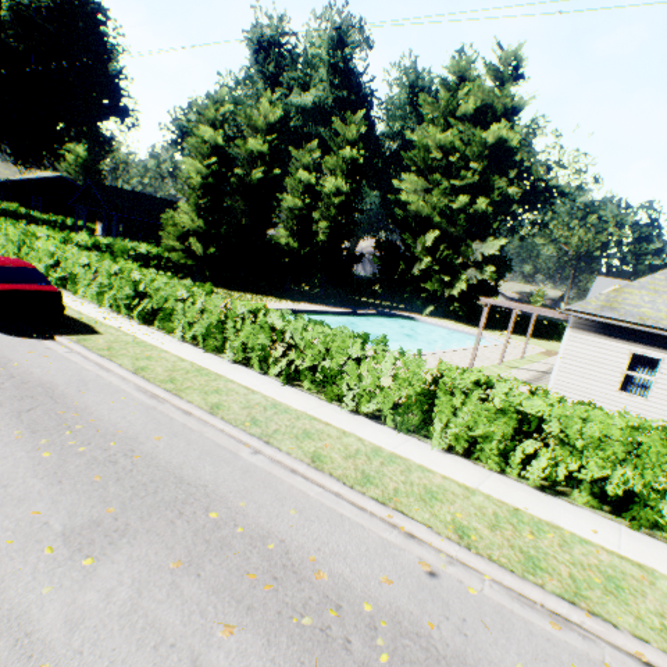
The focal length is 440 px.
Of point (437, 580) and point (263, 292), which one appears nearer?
point (437, 580)

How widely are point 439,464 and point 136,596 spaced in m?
5.75

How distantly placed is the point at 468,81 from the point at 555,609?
4758 cm

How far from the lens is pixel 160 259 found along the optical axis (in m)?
32.0

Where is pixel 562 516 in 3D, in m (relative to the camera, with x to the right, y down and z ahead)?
(3.86, 3.09, 7.16)

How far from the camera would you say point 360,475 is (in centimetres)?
724

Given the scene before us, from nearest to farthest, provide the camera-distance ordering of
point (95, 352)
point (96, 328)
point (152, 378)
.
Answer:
point (152, 378) → point (95, 352) → point (96, 328)

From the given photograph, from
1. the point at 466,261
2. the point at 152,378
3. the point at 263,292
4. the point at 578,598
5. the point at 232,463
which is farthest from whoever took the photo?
the point at 466,261

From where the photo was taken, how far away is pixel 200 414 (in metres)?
8.61

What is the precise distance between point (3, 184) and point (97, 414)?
198 ft

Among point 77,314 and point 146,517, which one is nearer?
point 146,517

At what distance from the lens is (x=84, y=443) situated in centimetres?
683

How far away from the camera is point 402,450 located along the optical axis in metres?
8.65

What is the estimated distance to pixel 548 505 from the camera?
7474 millimetres

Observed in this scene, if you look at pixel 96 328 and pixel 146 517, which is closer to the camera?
pixel 146 517

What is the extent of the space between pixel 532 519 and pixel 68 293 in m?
18.2

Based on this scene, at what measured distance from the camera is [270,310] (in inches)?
514

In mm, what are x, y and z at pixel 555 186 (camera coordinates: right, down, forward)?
(20567, -13426, 41643)

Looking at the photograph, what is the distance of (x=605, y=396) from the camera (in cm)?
1531

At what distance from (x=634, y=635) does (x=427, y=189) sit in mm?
44275

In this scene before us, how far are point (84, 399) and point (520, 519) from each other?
26.4ft

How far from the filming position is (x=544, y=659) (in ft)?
13.9

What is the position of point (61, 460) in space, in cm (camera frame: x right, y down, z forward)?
(-381, 180, 625)
